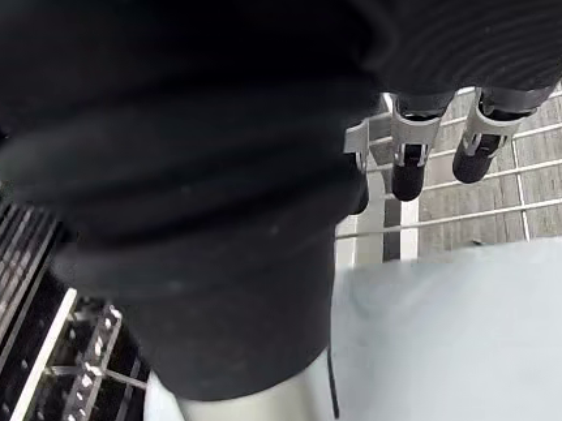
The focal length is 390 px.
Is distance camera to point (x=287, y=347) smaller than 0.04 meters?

No.

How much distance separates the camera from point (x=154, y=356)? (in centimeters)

About 6.4 centimeters.

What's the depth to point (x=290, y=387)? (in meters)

About 0.064 meters.

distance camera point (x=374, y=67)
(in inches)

About 2.4 inches.

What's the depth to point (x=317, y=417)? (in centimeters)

About 6.6 centimeters.

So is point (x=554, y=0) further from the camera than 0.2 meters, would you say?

No.

